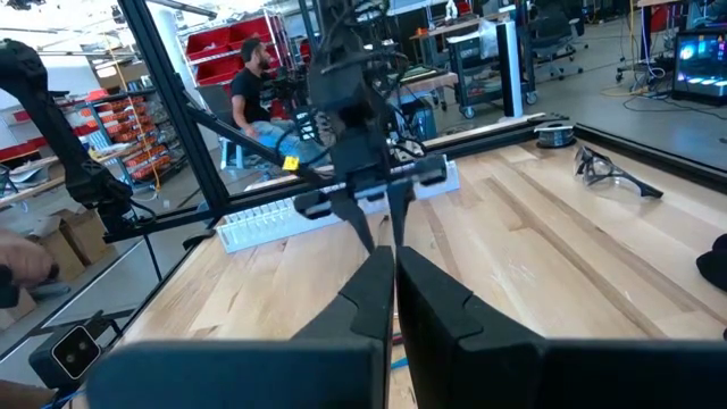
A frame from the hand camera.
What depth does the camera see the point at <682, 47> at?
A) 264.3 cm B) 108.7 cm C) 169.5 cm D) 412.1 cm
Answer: A
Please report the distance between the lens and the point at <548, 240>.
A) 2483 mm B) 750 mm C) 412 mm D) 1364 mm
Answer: C
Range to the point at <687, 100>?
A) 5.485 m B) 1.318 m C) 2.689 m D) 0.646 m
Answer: C
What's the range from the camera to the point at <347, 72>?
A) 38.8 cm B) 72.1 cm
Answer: A
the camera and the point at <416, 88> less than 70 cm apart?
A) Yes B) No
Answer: B
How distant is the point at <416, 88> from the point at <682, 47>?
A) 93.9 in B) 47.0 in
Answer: A
